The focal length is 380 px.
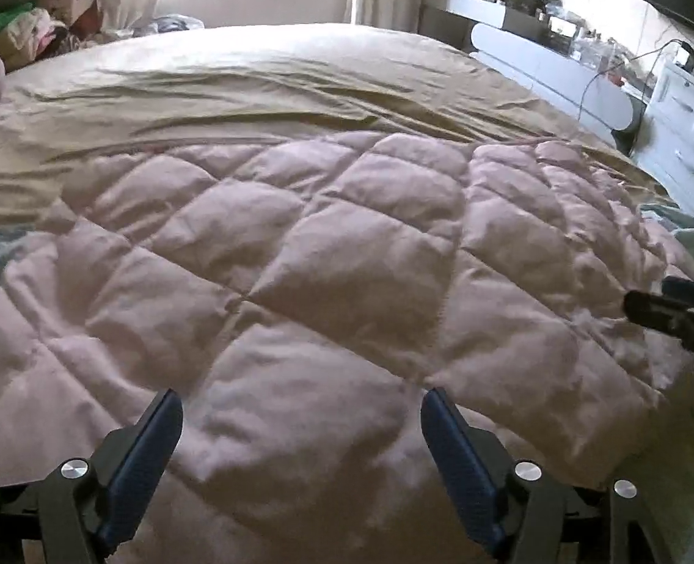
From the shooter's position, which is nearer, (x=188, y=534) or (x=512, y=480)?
(x=512, y=480)

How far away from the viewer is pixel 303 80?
611 millimetres

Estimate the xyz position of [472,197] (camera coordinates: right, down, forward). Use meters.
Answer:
(0.077, -0.051, 0.218)

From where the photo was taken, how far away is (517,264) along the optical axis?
0.184m

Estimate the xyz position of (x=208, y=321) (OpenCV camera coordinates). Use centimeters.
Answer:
(-5.6, 1.6, 14.4)

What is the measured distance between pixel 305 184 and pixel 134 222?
0.099 meters

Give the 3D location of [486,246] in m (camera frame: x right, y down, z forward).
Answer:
(0.074, -0.019, 0.188)

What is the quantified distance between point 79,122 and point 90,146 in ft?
0.442

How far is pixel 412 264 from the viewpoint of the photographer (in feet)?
0.555

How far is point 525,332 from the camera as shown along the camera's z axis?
0.158 m

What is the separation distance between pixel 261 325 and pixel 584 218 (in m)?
0.244

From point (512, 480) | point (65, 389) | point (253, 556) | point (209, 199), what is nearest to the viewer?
point (512, 480)

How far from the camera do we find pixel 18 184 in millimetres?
340

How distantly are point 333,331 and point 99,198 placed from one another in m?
0.181

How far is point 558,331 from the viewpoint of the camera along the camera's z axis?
16.4 centimetres

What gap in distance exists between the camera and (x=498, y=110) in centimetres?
65.4

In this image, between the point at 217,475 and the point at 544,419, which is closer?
the point at 217,475

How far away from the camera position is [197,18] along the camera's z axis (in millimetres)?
1852

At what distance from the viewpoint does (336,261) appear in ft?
0.537

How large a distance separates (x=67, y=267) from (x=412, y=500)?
0.200m

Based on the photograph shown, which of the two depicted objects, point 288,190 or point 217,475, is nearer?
point 217,475

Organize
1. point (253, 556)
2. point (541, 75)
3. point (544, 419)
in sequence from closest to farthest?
point (253, 556) → point (544, 419) → point (541, 75)
